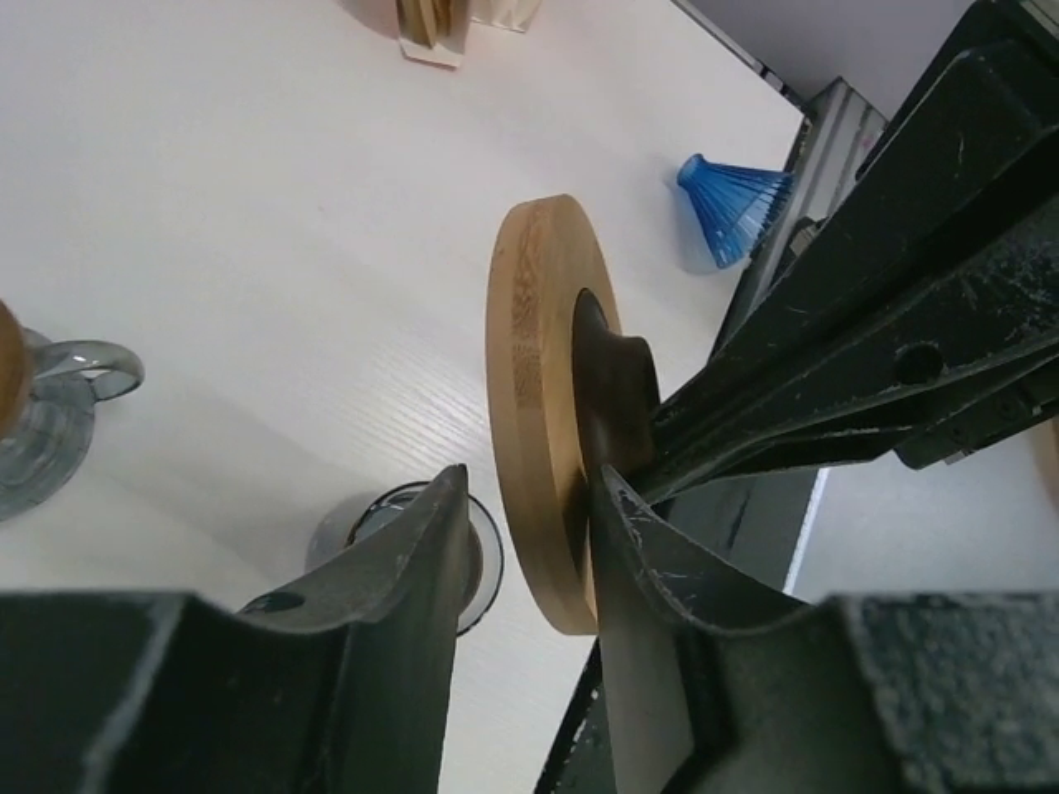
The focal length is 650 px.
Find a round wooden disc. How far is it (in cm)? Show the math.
Location: (546, 255)
Opposite edges: (553, 197), (553, 626)
Size in pixels = 626 - 197 = 429 px
Actual size ≈ 10.3 cm
Depth = focal length · actual size / size in pixels = 650 · 10.3 / 429 = 15.6 cm
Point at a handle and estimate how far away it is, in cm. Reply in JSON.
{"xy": [119, 368], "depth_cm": 31.5}
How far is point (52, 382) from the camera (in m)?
0.32
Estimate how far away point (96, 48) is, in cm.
41.4
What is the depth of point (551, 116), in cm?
54.4
